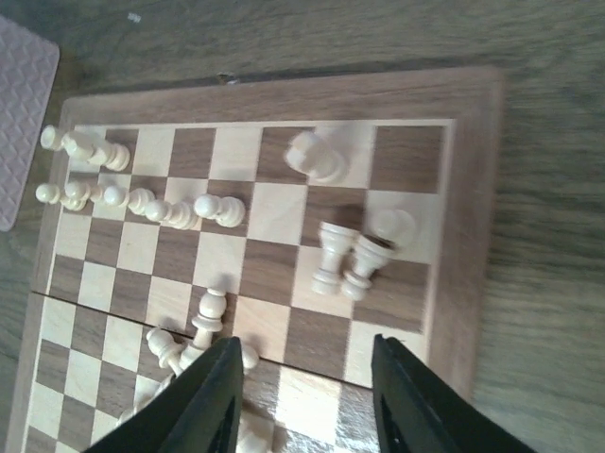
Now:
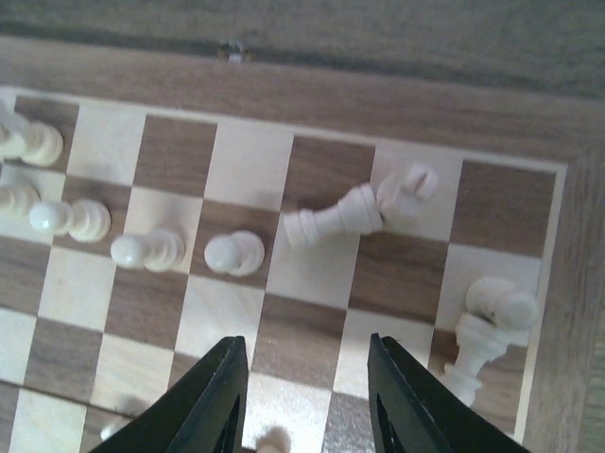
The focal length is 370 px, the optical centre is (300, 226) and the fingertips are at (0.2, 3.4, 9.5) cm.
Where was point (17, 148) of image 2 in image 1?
[101, 159]
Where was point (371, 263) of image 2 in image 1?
[314, 210]
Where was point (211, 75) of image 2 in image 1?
[211, 97]
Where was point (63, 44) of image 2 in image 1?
[131, 93]
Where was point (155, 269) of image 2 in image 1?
[178, 227]
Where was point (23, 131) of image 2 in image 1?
[103, 147]
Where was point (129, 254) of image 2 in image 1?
[154, 211]
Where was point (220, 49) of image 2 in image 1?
[220, 78]
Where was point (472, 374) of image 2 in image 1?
[363, 276]
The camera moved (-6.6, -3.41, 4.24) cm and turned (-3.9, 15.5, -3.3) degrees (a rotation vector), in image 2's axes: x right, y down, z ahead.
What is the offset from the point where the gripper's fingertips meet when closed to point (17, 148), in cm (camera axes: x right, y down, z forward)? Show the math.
In image 1: (101, 159)
Lens distortion: small
With the camera's turn undone = (101, 159) rotated by (3.9, -15.5, 3.3) degrees = (-54, 97)
Shift in x = -54 − 17 = -71 px
Pixels from centre = -54 − 300 = -354 px
Depth = (focal length × move right − pixels from centre × move ahead) ÷ shift = (370 × (-6.6) − (-354) × 4.24) ÷ (-71) = (-2442 − (-1500.96)) ÷ (-71) = -941.04 ÷ (-71) = 13.3 cm
Right of the camera = (x − centre x) × depth ÷ focal length = (17 − 300) × 13.3 ÷ 370 = -10.2 cm
Down from the camera = (y − centre y) × depth ÷ focal length = (148 − 226) × 13.3 ÷ 370 = -2.8 cm
From the fingertips = (right, down, depth) − fingertips = (-10.2, -2.8, 13.3) − (0.2, 3.4, 9.5) = (-10.4, -6.2, 3.8) cm
If I closed now, would that point be between the fingertips? no
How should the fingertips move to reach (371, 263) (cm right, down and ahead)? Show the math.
In image 1: (314, 210)
Lens distortion: small
With the camera's turn undone = (314, 210) rotated by (3.9, -15.5, 3.3) degrees = (214, 182)
Shift in x = 214 − 371 = -157 px
Pixels from centre = 214 − 300 = -86 px
Depth = (focal length × move right − pixels from centre × move ahead) ÷ shift = (370 × (-6.6) − (-86) × 4.24) ÷ (-157) = (-2442 − (-364.64)) ÷ (-157) = -2077.36 ÷ (-157) = 13.2 cm
Right of the camera = (x − centre x) × depth ÷ focal length = (371 − 300) × 13.2 ÷ 370 = 2.5 cm
Down from the camera = (y − centre y) × depth ÷ focal length = (263 − 226) × 13.2 ÷ 370 = 1.3 cm
From the fingertips = (right, down, depth) − fingertips = (2.5, 1.3, 13.2) − (0.2, 3.4, 9.5) = (2.3, -2.1, 3.7) cm
If I closed now, would that point be between the fingertips? no
